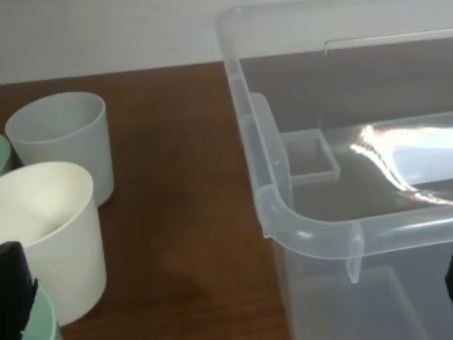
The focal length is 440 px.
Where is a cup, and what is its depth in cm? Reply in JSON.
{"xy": [46, 129], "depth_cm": 36.6}
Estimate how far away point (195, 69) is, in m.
0.609
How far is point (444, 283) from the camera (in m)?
0.188
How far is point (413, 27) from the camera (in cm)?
40.3
